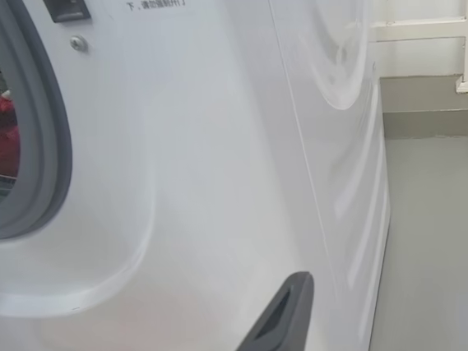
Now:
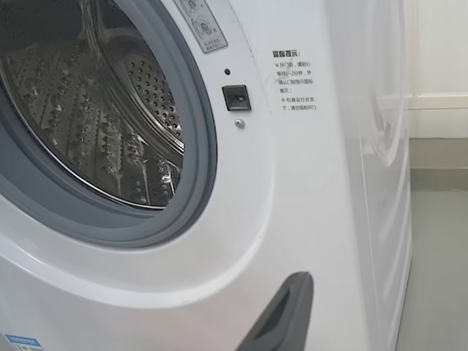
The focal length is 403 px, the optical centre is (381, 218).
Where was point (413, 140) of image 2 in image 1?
[386, 80]
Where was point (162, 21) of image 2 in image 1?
out of view
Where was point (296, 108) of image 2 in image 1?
[151, 4]
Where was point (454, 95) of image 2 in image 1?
[433, 23]
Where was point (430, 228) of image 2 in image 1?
[410, 183]
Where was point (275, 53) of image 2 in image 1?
out of view
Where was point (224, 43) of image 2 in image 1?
out of view
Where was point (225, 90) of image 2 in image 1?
out of view
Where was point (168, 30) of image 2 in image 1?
out of view
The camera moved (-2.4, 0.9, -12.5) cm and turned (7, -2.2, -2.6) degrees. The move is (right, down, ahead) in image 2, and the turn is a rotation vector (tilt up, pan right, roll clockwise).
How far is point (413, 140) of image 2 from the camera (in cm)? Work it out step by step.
Match in image 1: (386, 80)
Lens distortion: small
Without the rotation = (386, 80) rotated by (-7, 2.2, 2.6) degrees = (406, 134)
Disparity in x = 406 - 413 = -7 px, too small to triangulate
Depth by eye ≈ 113.6 cm
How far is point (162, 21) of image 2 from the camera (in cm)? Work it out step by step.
Match in image 1: out of view, so can't triangulate
Depth by eye ≈ 31.0 cm
